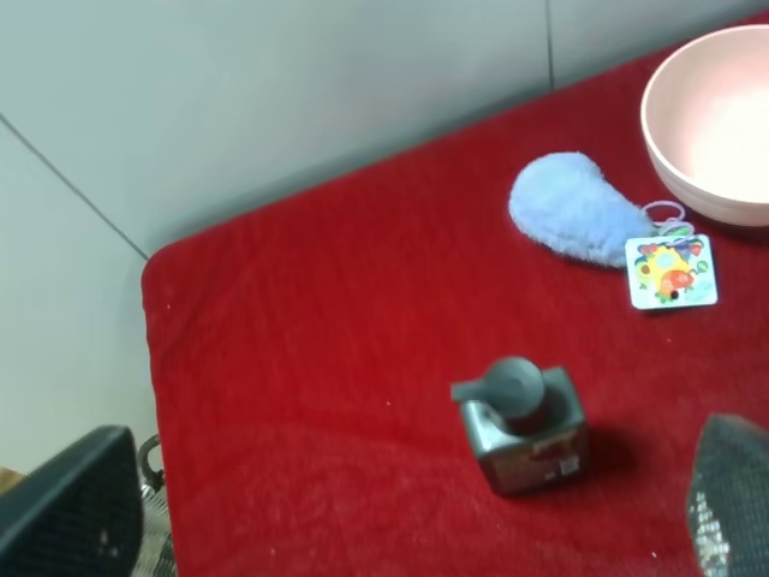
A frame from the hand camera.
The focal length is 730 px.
<question>How far should the end effector advance along its axis to be level with the plush toy at x=565, y=204?
A. 0.098 m
B. 0.193 m
C. 0.739 m
D. 0.377 m</question>
<answer>D</answer>
<question>Looking at the image, how far left or right of the fingertips is the plush toy at x=565, y=204?
A. 0.117 m to the right
B. 0.117 m to the left</question>
<answer>A</answer>
